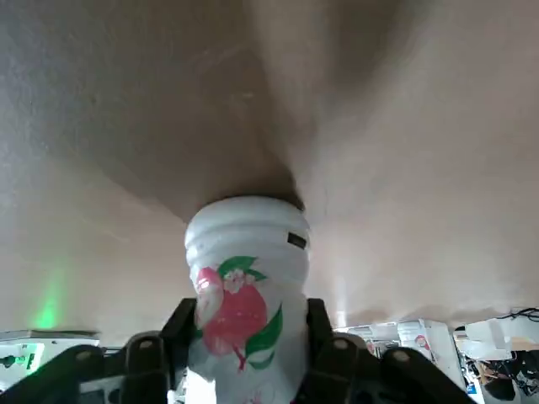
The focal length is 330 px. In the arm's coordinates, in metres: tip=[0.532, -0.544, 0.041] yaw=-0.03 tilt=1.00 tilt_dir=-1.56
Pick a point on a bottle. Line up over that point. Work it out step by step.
Bottle: at (246, 241)
Going straight down, the gripper lands at: (250, 222)
Error right in the image ~ 0.000 m
Error up in the image ~ 0.035 m (as if seen from straight overhead; perspective puts the point's pixel below the landing spot)
Image right, in the arm's axes = (cos(yaw), sin(yaw)) = (cos(-0.03), sin(-0.03)) = (1.000, -0.030)
Image up, in the arm's axes = (-sin(yaw), cos(yaw)) = (0.030, 1.000)
Move = error right * image right + error up * image up = 0.000 * (1.000, -0.030) + 0.035 * (0.030, 1.000) = (0.001, 0.035) m
Goal = tip + move = (0.532, -0.544) + (0.001, 0.035) = (0.533, -0.509) m
Distance to move = sqrt(0.001**2 + 0.035**2) = 0.035 m
Lined up before moving (within 0.02 m)? 0.035 >= 0.02, so no
